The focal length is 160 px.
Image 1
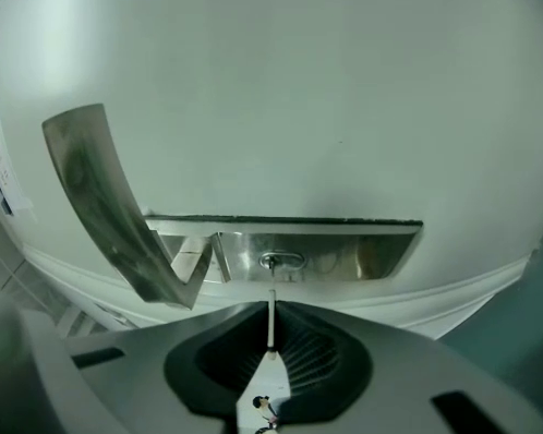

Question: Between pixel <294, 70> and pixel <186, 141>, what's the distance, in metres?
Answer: 0.067

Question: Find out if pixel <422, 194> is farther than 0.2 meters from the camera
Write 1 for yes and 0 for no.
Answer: 0

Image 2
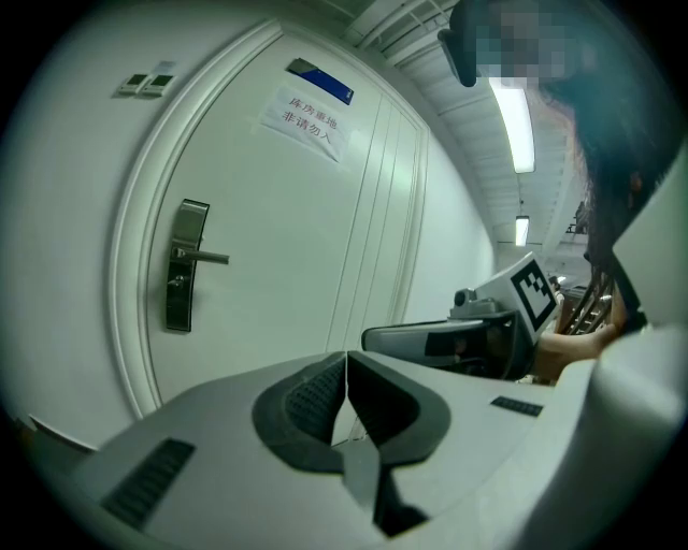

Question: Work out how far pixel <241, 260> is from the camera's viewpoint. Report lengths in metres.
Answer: 0.372

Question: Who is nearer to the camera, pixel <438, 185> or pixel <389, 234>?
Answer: pixel <389, 234>

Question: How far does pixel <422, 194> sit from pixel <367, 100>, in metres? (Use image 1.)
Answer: 0.077

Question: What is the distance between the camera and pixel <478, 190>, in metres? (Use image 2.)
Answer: 1.438

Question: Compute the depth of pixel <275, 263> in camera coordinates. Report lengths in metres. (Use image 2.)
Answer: 0.423

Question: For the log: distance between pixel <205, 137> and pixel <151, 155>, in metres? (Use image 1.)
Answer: 0.040

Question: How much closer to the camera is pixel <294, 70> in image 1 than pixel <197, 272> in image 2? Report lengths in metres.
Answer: 0.250

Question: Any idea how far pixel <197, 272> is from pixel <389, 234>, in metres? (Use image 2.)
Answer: 0.660

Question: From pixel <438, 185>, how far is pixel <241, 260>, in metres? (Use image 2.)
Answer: 1.085

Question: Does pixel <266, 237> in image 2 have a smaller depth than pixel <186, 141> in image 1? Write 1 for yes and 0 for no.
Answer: 0

